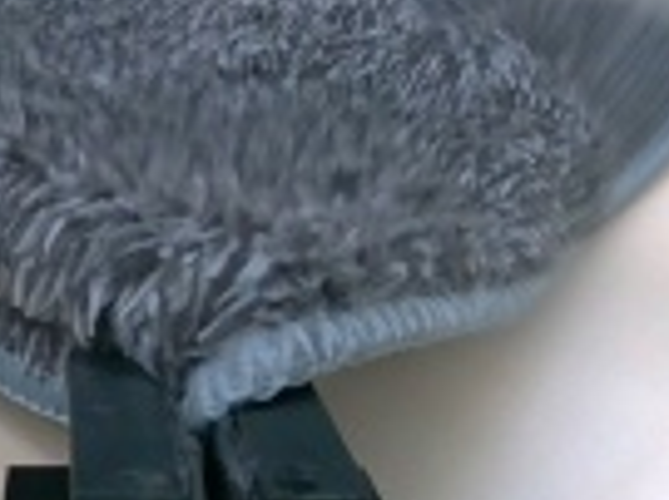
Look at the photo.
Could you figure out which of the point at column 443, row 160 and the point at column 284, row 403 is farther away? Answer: The point at column 443, row 160
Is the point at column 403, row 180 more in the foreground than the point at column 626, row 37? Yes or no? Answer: Yes
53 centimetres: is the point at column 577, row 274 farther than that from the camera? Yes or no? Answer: No
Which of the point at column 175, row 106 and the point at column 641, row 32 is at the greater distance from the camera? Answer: The point at column 641, row 32
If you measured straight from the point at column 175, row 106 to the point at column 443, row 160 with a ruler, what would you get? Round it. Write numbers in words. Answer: Five centimetres
